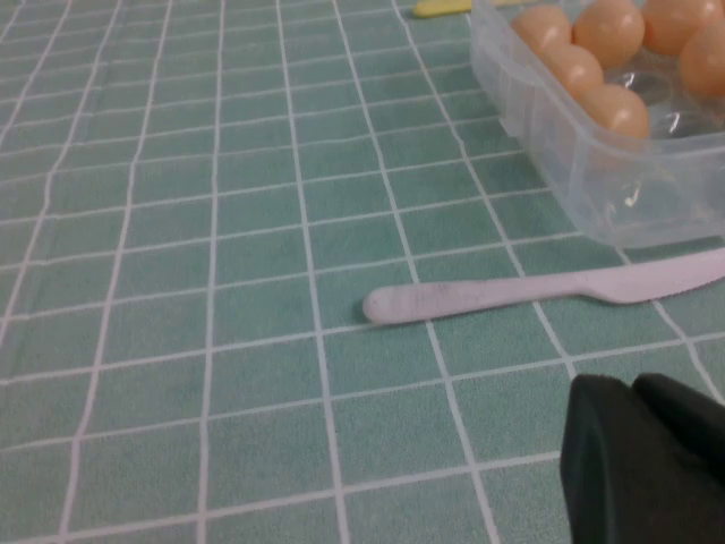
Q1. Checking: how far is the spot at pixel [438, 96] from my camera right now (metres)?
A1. From the lens, the spot at pixel [438, 96] is about 0.466 metres away.

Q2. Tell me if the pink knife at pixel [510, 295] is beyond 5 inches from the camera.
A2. Yep.

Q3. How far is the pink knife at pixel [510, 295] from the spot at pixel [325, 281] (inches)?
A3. The segment joining the pink knife at pixel [510, 295] and the spot at pixel [325, 281] has a length of 3.5 inches.

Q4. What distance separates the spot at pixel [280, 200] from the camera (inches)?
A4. The spot at pixel [280, 200] appears at a camera distance of 15.3 inches.

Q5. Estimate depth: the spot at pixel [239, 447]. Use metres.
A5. The range from the camera to the spot at pixel [239, 447] is 0.264 metres.

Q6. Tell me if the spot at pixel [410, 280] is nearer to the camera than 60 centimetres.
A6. Yep.

